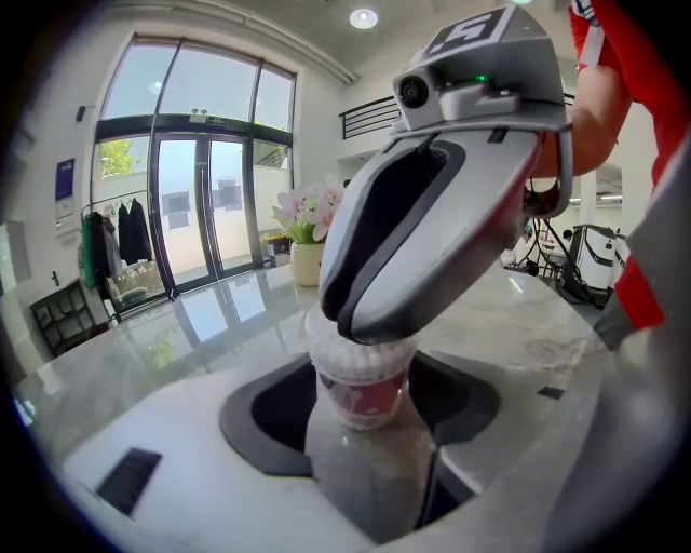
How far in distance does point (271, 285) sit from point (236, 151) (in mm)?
3101

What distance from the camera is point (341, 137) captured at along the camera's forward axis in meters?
3.271

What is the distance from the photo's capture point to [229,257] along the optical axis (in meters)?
2.447

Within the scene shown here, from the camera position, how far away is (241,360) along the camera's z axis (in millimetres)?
146

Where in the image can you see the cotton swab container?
(357, 390)

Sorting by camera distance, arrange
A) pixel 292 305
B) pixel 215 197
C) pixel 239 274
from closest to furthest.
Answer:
pixel 292 305 < pixel 215 197 < pixel 239 274

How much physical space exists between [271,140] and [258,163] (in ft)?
1.643

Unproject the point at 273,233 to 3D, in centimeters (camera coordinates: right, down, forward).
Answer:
(-141.5, -77.6, 293.8)

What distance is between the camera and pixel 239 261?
2.597m

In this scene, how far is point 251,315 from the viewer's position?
226mm

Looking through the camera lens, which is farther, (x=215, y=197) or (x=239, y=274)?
(x=239, y=274)

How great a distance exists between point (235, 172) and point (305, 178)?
1291 millimetres

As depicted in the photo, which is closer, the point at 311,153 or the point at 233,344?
the point at 233,344

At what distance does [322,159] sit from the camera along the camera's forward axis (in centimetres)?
307.9

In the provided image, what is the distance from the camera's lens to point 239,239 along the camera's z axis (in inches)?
98.50

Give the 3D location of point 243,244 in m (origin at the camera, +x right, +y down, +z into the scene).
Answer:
(-1.839, -0.524, 2.590)

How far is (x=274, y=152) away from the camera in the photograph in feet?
8.153

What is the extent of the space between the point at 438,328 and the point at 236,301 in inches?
13.01
